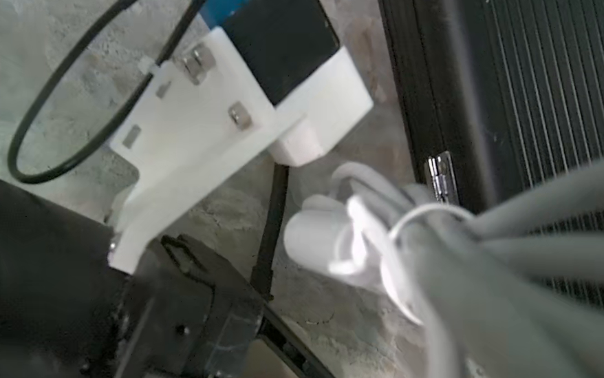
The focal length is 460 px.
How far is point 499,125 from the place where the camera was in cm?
18.5

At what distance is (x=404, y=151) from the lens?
0.807 ft

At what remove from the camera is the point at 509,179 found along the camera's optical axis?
0.183 metres

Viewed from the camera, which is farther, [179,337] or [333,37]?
[333,37]

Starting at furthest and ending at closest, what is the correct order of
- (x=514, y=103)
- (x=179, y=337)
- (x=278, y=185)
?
(x=278, y=185) → (x=514, y=103) → (x=179, y=337)

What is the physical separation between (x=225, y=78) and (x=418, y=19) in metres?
0.114

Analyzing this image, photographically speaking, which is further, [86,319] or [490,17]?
[490,17]

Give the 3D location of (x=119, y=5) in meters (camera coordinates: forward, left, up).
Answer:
(0.233, 0.089, 0.080)

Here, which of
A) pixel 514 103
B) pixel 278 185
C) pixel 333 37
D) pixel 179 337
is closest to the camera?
pixel 179 337

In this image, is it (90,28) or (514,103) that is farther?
(90,28)

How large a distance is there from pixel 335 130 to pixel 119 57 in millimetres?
140

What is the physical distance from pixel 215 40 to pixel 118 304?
6.9cm

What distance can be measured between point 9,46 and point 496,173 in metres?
0.220

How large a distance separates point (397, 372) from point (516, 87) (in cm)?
13.0

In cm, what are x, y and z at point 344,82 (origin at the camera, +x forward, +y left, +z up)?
(14.0, -1.2, 2.7)

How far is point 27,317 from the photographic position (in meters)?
0.103

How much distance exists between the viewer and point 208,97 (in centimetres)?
12.9

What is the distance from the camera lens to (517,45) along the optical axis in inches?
7.56

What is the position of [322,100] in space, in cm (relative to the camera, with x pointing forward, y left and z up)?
(13.7, -0.5, 2.2)

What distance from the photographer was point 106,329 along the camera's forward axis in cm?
11.2

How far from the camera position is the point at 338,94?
0.456 feet

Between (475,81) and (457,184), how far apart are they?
0.121ft

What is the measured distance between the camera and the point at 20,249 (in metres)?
0.106
